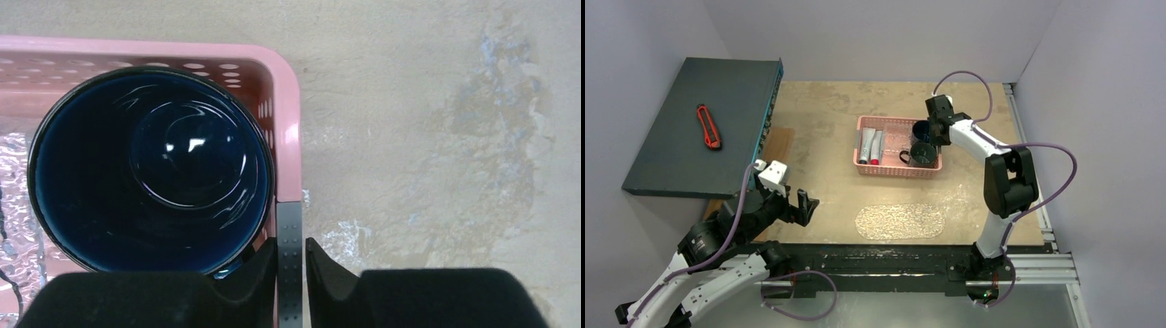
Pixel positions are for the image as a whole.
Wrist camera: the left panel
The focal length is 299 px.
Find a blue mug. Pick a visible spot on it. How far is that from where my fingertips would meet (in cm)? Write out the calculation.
Where the fingertips would meet: pixel (291, 241), depth ≈ 14.6 cm
Blue mug: pixel (147, 171), depth ≈ 17.9 cm
Ahead = object depth − fingertip depth = 17.9 − 14.6 = 3.3 cm
Right of the fingertips ≈ -8.7 cm
Down from the fingertips ≈ -3.4 cm
Distance = √(ahead² + right² + down²) = √(3.3² + (-8.7)² + (-3.4)²) = 9.9 cm
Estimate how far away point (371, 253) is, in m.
0.231
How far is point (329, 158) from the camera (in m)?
0.215
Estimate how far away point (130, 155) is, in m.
0.170
